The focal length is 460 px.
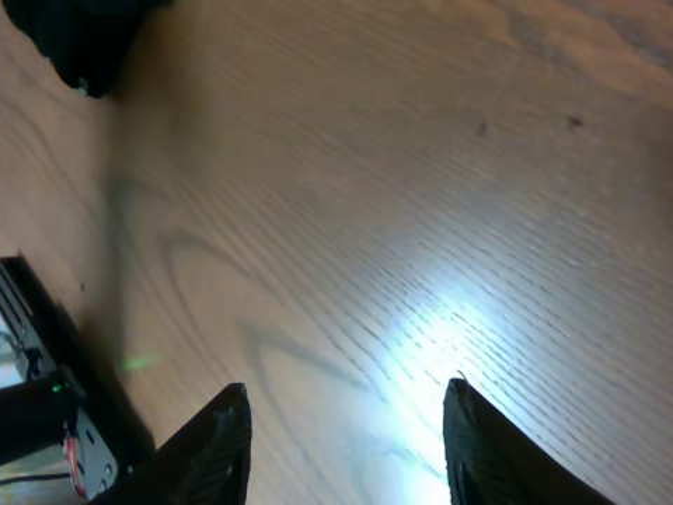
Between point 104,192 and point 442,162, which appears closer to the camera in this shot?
point 442,162

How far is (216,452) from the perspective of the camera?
0.072 metres

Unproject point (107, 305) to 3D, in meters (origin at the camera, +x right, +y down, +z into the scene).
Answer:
(-0.208, 0.048, 0.415)

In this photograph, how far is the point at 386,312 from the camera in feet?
0.790

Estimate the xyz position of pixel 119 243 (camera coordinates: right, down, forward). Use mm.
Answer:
(-187, -8, 395)

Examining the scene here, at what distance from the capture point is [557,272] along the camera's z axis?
7.48 inches

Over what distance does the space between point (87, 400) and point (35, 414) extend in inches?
1.57

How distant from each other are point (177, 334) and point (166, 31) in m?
0.228

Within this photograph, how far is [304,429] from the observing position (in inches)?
11.09

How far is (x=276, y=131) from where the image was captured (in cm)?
27.8

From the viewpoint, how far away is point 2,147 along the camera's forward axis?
53.5 centimetres

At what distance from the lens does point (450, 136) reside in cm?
21.3

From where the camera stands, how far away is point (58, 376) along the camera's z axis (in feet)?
1.366

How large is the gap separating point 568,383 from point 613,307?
37mm

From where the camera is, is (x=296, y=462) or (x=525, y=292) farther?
(x=296, y=462)

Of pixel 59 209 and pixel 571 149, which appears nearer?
pixel 571 149

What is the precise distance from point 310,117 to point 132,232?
0.677 feet

